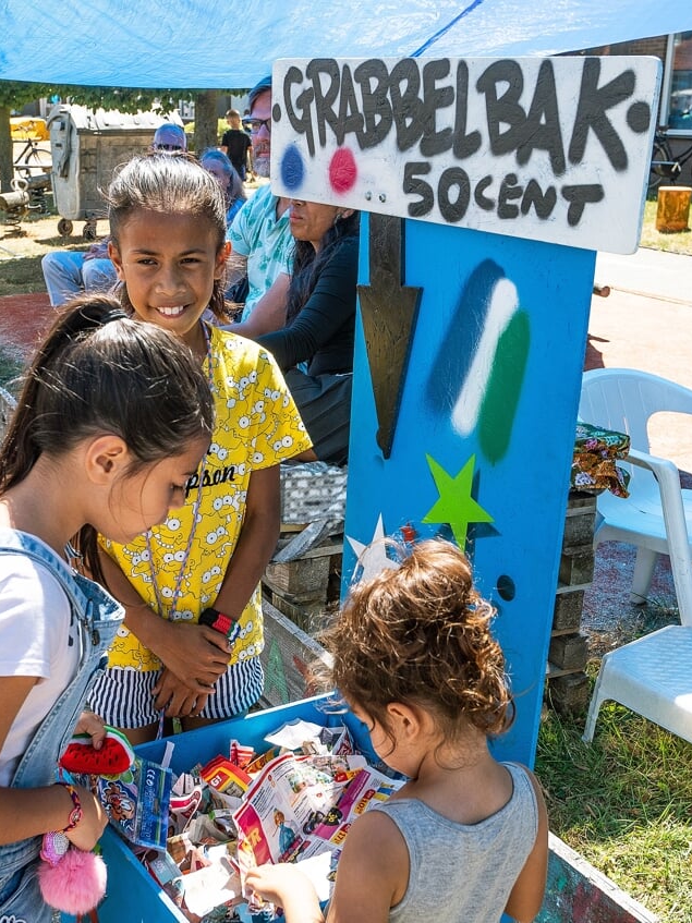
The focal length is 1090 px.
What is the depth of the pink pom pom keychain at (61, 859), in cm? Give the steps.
Opposite edges: (107, 729), (68, 915)
Actual size ≈ 28.8 cm
Size in the image = sqrt((107 - 68)^2 + (915 - 729)^2) = 190 px
Distance = focal length * actual size / size in the image = 1090 * 28.8 / 190 = 165.2 cm
